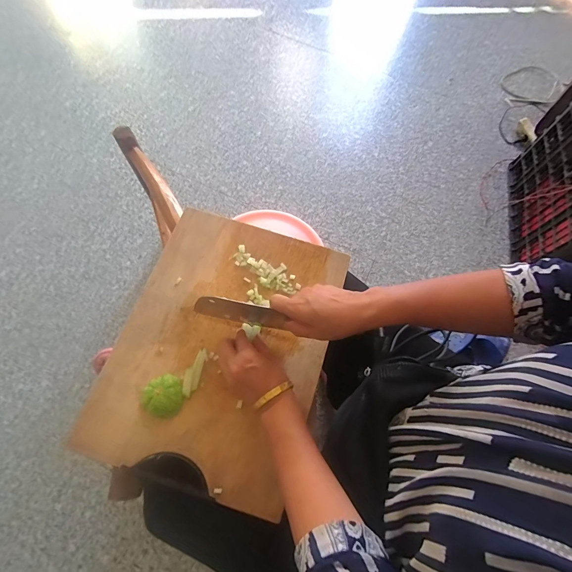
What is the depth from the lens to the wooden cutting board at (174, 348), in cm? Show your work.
Opposite edges: (303, 241), (216, 501)
True size across the view ≈ 40.6 cm
Size in the image = √((303 − 216)² + (501 − 241)²) = 274 px
Focal length ≈ 320 px
Depth = focal length × true size ÷ size in the image = 320 × 40.6 ÷ 274 = 47.4 cm
